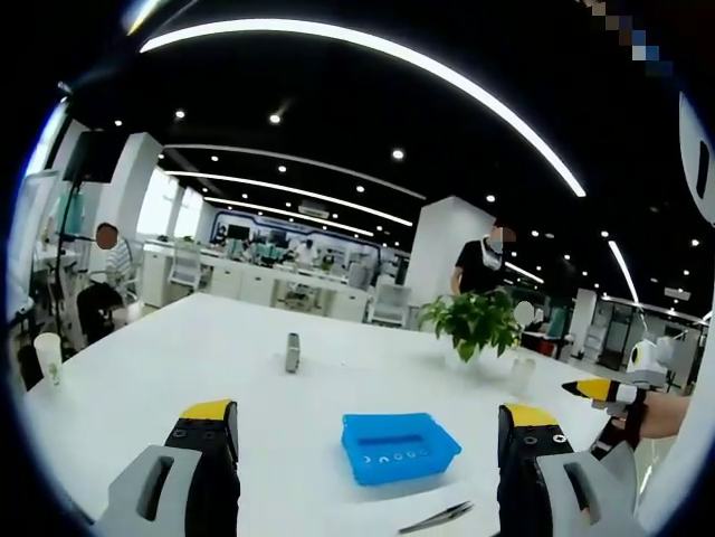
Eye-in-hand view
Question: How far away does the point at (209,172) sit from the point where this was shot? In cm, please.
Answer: 369 cm

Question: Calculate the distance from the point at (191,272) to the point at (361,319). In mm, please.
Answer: 2166 mm

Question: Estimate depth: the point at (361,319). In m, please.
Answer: 2.84 m

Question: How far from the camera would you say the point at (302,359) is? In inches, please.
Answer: 25 in

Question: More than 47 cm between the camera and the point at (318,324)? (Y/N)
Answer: Y

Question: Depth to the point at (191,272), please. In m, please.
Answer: 2.17 m

